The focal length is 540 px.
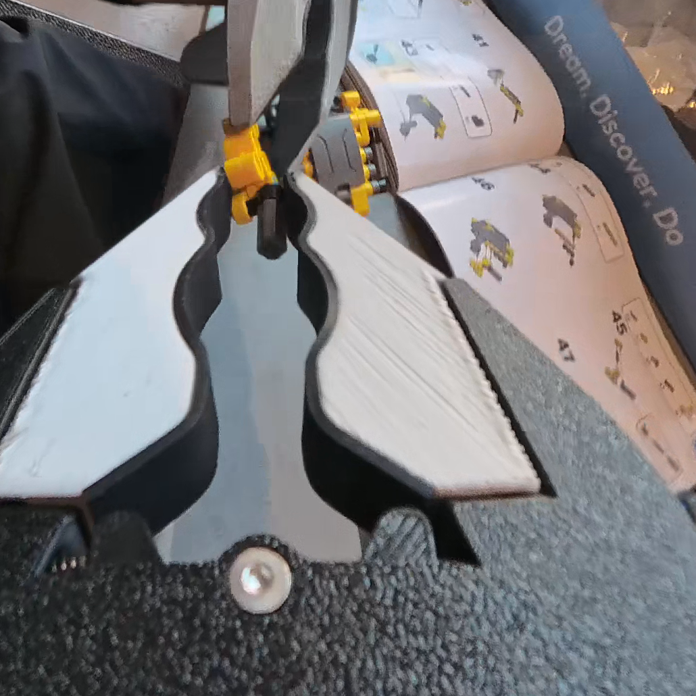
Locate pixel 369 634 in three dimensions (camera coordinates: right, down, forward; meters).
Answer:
(0.001, 0.024, 0.056)

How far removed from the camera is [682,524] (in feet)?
0.24

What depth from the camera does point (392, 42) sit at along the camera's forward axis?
28.1cm

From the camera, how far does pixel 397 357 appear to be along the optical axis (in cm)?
8.6

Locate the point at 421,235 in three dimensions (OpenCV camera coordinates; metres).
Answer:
(0.034, -0.059, 0.273)

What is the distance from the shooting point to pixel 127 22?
0.93 meters

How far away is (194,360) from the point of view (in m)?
0.08

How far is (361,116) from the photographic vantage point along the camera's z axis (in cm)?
23.8

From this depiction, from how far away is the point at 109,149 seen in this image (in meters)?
0.29

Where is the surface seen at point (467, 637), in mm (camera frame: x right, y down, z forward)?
(9, 24, 57)

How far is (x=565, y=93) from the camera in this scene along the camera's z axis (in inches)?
13.05

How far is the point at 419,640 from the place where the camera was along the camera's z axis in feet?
0.18
